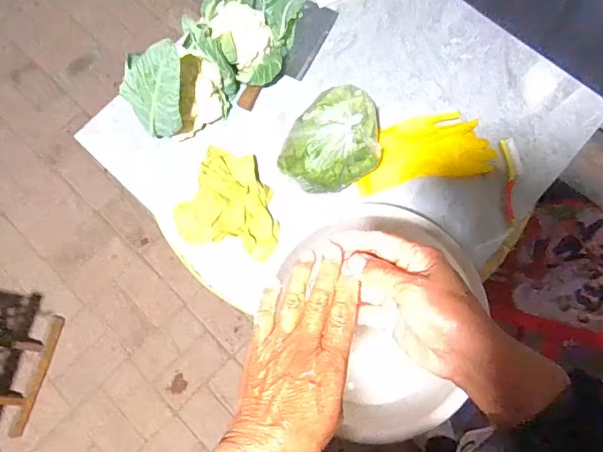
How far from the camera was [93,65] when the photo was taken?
1354mm

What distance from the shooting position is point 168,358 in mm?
1143

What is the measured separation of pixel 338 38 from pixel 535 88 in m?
0.41

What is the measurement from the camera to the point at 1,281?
1.19 m

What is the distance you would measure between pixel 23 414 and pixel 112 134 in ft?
2.50

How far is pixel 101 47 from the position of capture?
136.5 centimetres

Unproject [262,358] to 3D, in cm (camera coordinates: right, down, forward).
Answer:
(-3.0, 10.1, 33.4)

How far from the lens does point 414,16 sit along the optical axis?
3.029ft

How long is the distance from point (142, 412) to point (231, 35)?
36.56 inches

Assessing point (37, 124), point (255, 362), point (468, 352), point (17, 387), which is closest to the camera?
point (468, 352)

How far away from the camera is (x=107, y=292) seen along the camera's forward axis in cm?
119.4

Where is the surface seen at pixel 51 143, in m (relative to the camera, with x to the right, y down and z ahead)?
(-0.732, -0.241, 1.282)

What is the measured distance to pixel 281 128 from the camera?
0.89 meters

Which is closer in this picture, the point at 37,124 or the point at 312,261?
the point at 312,261

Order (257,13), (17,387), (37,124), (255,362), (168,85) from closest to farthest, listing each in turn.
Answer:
(255,362) < (168,85) < (257,13) < (17,387) < (37,124)

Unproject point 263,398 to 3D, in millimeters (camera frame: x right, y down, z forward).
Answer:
(-27, 124, 314)

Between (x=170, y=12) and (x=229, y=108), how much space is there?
2.300 ft

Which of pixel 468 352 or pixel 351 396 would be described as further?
pixel 351 396

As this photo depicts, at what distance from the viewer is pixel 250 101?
0.89 meters

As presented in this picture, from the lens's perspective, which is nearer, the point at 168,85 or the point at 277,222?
the point at 168,85

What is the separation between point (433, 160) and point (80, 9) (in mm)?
1228

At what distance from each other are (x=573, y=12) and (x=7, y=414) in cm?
157.5

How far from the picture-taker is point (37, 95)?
1.31m
